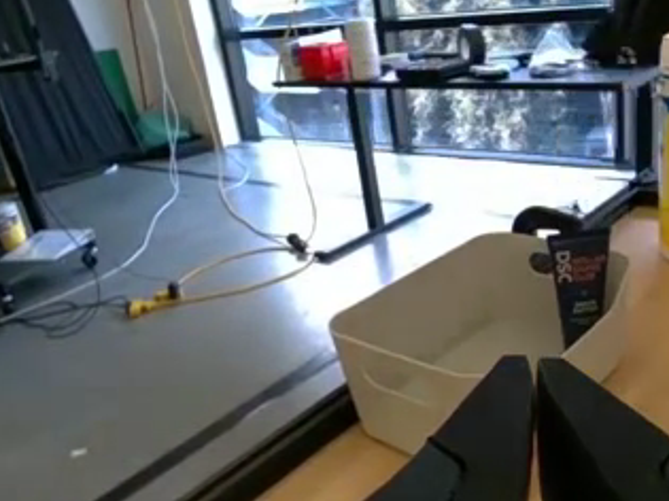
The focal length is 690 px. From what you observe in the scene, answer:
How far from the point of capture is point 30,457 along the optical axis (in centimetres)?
208.9

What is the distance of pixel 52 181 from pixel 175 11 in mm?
1390

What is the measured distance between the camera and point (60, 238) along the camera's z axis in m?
3.409

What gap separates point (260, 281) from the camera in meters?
2.961

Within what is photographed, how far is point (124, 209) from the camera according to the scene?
14.187 ft

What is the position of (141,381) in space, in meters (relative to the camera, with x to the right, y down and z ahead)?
(-0.610, 0.428, 2.379)

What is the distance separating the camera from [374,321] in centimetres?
48.2

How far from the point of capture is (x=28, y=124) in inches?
185.79

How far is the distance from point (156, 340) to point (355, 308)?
2271mm

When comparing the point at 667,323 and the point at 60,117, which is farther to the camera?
the point at 60,117

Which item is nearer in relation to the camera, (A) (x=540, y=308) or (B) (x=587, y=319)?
(B) (x=587, y=319)

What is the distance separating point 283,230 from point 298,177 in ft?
2.933

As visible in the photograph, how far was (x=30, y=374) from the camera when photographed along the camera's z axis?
2.566 m

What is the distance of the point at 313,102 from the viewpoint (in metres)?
4.644

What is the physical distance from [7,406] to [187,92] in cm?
320.7

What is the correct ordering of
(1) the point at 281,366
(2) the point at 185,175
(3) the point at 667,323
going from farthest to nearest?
1. (2) the point at 185,175
2. (1) the point at 281,366
3. (3) the point at 667,323

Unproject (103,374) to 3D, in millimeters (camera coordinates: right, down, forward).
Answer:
(-751, 418, 2462)

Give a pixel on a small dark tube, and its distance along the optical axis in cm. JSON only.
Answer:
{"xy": [578, 285], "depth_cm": 47.0}
